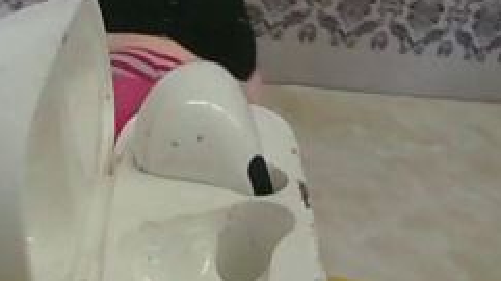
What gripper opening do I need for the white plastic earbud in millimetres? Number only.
13
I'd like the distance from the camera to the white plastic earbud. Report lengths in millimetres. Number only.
84
